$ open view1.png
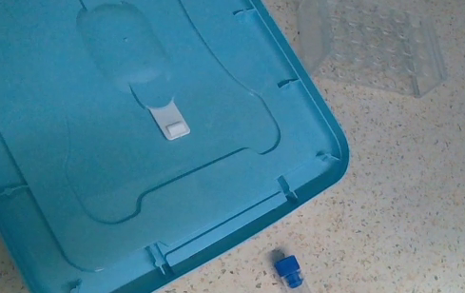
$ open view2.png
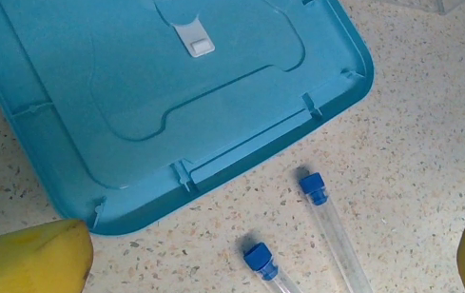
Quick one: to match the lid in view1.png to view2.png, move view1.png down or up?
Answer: Up
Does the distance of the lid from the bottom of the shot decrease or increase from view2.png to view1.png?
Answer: Decrease
